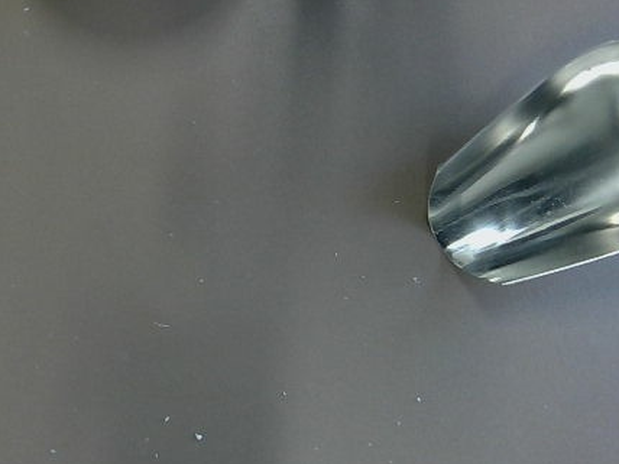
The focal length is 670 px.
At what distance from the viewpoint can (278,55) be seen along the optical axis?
378 mm

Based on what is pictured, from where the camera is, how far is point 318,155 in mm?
372

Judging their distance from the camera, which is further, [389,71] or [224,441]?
[389,71]

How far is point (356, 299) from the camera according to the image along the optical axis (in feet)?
1.195

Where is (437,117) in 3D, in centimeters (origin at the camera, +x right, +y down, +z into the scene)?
(7.0, -6.3, 37.6)

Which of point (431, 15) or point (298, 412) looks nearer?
point (298, 412)

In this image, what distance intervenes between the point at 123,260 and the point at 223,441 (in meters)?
0.112

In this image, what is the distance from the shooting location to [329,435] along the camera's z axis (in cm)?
35.6

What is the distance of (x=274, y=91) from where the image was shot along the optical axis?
376 millimetres

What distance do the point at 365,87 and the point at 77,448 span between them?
9.98 inches

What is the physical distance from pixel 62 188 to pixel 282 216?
0.125m

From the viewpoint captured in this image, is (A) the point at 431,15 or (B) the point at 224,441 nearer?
(B) the point at 224,441

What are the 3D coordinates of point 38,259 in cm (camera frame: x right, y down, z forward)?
(-15.1, 1.5, 36.3)

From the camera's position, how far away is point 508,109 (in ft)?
1.239

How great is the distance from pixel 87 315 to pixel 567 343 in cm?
25.8

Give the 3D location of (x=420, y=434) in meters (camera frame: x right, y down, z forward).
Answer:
(0.058, 0.107, 0.357)

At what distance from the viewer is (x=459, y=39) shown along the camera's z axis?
0.381 metres

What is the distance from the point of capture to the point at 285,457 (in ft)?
1.162

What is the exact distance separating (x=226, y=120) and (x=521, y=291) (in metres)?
0.185

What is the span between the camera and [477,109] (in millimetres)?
377
